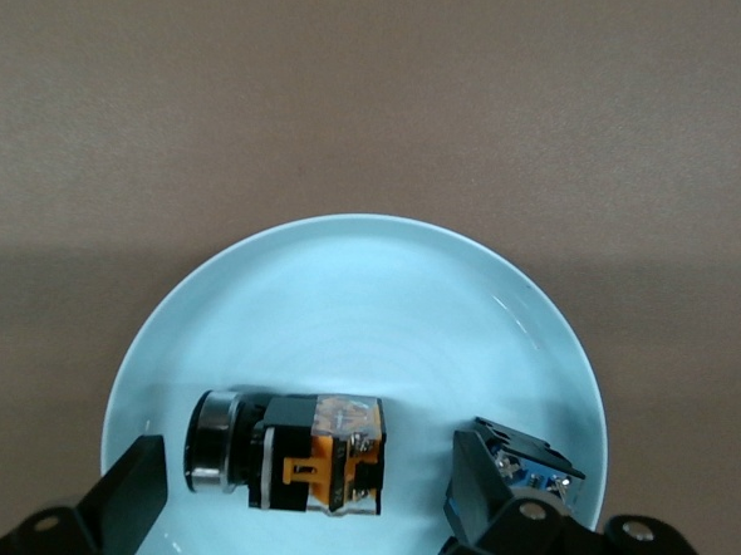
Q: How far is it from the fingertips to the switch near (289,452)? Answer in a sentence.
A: It's 0.01 m.
